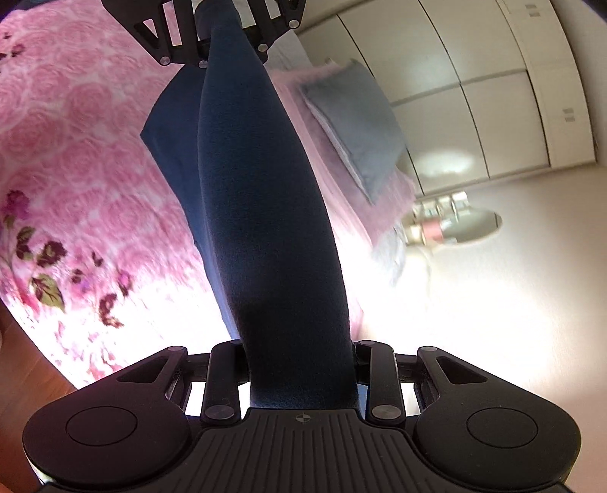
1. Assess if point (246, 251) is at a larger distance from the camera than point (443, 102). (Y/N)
N
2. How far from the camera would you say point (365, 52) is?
~160.1 cm
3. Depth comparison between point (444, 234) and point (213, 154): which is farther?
Point (444, 234)
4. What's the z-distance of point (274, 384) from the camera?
~8.8 cm
